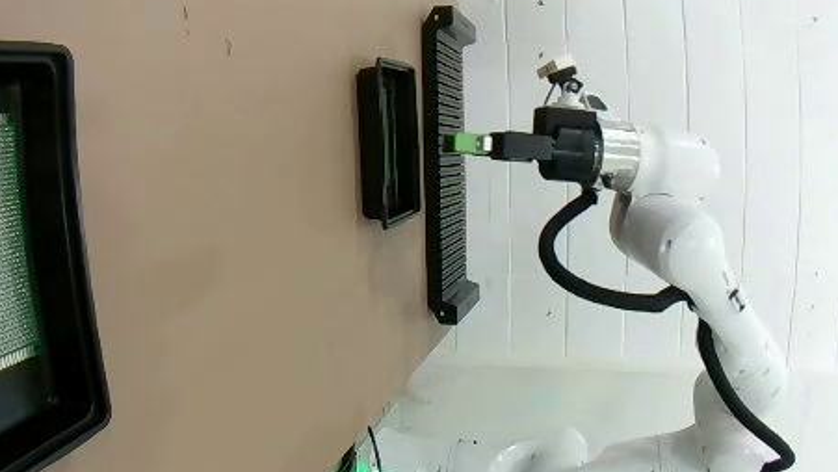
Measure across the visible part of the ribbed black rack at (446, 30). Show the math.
Actual span ≈ 48.4 cm
Edge pixels: (448, 6), (452, 324)
Span in the image = sqrt((452 - 448)^2 + (324 - 6)^2) = 318 px
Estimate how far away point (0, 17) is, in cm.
25.1
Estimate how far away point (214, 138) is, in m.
0.447
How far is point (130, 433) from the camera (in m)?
0.378
